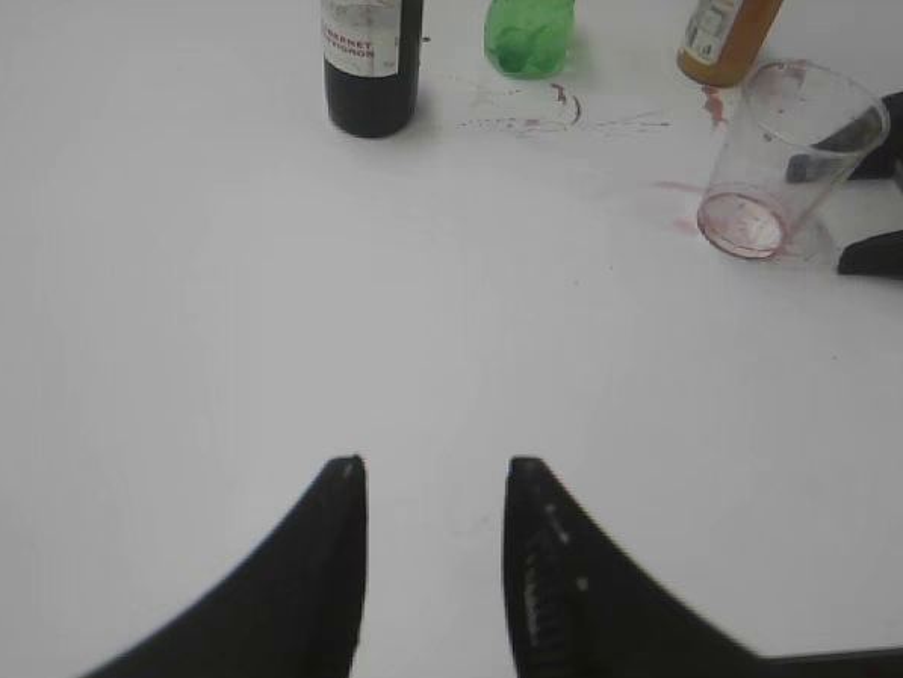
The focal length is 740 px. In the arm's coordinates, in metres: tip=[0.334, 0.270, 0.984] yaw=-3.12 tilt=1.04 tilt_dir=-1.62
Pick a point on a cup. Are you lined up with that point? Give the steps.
Cup: pixel (784, 161)
Spot straight below the gripper: below the image
Offset right in the image ≈ 0.206 m
Offset up in the image ≈ 0.267 m
Image right, in the arm's axes = (cos(yaw), sin(yaw)) = (cos(-3.12), sin(-3.12)) = (-1.000, -0.022)
Image up, in the arm's axes = (-sin(yaw), cos(yaw)) = (0.022, -1.000)
Move = offset right × image right + offset up × image up = 0.206 × (-1.000, -0.022) + 0.267 × (0.022, -1.000) = (-0.200, -0.272) m
New position = tip + move = (0.334, 0.270) + (-0.200, -0.272) = (0.134, -0.002) m
Length of the move = √((-0.200)² + (-0.272)²) = 0.338 m
Lined up (within 0.02 m)? 0.338 ≥ 0.02, so no
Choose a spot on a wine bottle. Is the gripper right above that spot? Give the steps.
Wine bottle: pixel (372, 49)
Spot straight below the gripper: below the image
Offset right in the image ≈ -0.017 m
Offset up in the image ≈ 0.349 m
Image right, in the arm's axes = (cos(yaw), sin(yaw)) = (cos(-3.12), sin(-3.12)) = (-1.000, -0.022)
Image up, in the arm's axes = (-sin(yaw), cos(yaw)) = (0.022, -1.000)
Move = offset right × image right + offset up × image up = -0.017 × (-1.000, -0.022) + 0.349 × (0.022, -1.000) = (0.025, -0.349) m
New position = tip + move = (0.334, 0.270) + (0.025, -0.349) = (0.359, -0.079) m
Length of the move = √(0.025² + (-0.349)²) = 0.350 m
Lined up (within 0.02 m)? 0.350 ≥ 0.02, so no
